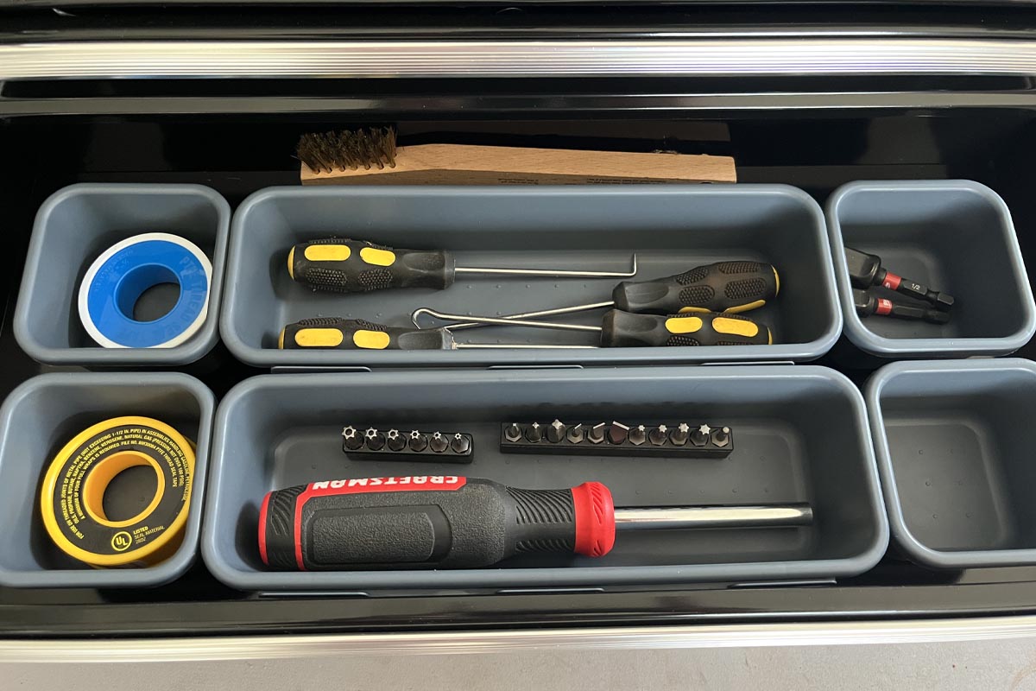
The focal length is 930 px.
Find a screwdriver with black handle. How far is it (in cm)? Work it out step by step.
Pixel: (466, 521)
Edges: (259, 525), (810, 513)
Size in the image = sqrt((810 - 259)^2 + (525 - 513)^2) = 551 px
Physical size ≈ 18.7 cm
Depth = focal length * physical size / size in the image = 930 * 18.7 / 551 = 31.6 cm
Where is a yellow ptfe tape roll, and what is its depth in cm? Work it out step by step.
Pixel: (95, 477)
Edges: (58, 547), (180, 435)
Size in the image = sqrt((180 - 58)^2 + (547 - 435)^2) = 166 px
Physical size ≈ 5.8 cm
Depth = focal length * physical size / size in the image = 930 * 5.8 / 166 = 32.5 cm
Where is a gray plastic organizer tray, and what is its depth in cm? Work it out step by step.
Pixel: (761, 468)
Edges: (212, 463), (875, 473)
Size in the image = sqrt((875 - 212)^2 + (473 - 463)^2) = 663 px
Physical size ≈ 24.4 cm
Depth = focal length * physical size / size in the image = 930 * 24.4 / 663 = 34.2 cm
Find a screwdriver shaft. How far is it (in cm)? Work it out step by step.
Pixel: (715, 516)
Edges: (615, 520), (812, 514)
Size in the image = sqrt((812 - 615)^2 + (520 - 514)^2) = 197 px
Physical size ≈ 7.1 cm
Depth = focal length * physical size / size in the image = 930 * 7.1 / 197 = 33.5 cm
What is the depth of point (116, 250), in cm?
35.5
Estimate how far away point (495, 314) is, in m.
0.372
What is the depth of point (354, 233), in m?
0.369
